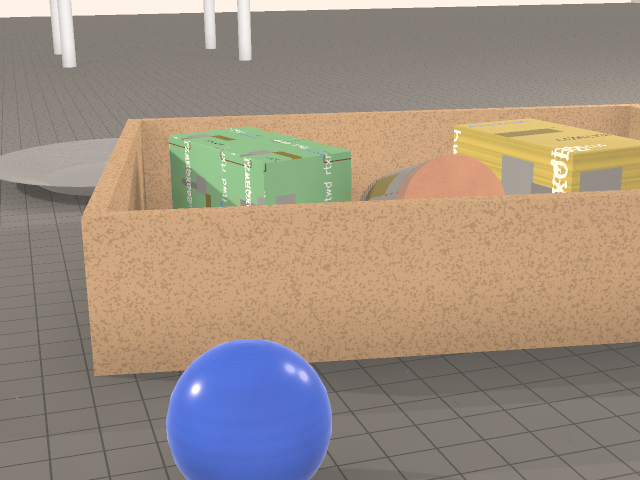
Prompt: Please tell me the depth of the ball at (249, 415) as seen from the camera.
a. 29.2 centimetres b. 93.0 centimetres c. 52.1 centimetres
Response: a.

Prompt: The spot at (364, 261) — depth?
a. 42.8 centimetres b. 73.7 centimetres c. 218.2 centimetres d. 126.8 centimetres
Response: a.

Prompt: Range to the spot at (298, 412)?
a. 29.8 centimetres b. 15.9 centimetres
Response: a.

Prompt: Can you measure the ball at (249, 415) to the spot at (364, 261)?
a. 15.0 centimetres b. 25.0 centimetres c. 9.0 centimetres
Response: a.

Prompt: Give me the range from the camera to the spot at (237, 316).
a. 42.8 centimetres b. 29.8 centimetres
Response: a.

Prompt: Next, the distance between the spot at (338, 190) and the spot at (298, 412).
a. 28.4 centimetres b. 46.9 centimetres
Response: a.

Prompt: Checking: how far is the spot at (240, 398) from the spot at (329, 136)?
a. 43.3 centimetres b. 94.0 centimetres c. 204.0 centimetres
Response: a.

